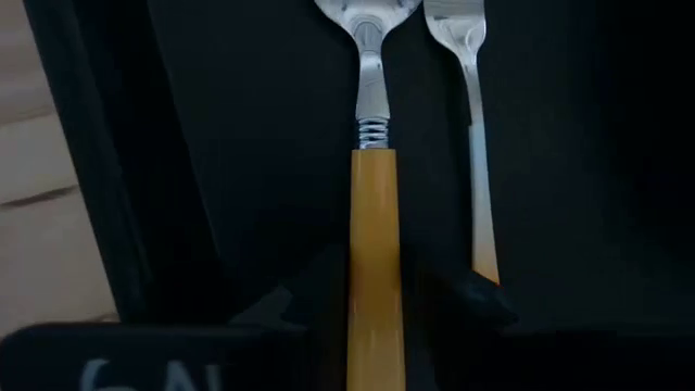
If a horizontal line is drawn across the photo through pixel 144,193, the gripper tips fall below it.
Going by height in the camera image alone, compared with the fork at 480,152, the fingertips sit lower.
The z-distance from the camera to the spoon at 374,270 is 9.9 cm.
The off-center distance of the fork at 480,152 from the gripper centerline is 2.9 cm to the right.
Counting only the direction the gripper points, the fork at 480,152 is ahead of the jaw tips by 0.7 cm.
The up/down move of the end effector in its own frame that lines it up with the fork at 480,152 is 3.2 cm up.
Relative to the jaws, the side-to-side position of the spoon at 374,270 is 0.3 cm to the left.
